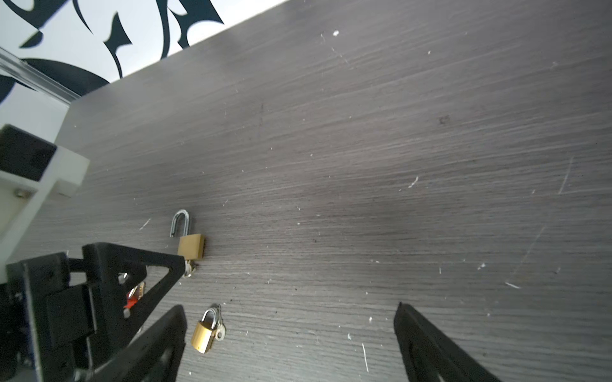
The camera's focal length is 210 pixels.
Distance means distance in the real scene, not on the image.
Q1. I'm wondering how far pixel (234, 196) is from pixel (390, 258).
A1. 17.9 centimetres

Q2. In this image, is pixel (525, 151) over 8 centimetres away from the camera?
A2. Yes

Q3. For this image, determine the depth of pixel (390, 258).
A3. 17.6 centimetres

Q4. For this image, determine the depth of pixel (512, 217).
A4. 15.5 centimetres

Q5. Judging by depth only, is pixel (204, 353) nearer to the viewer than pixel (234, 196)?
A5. Yes

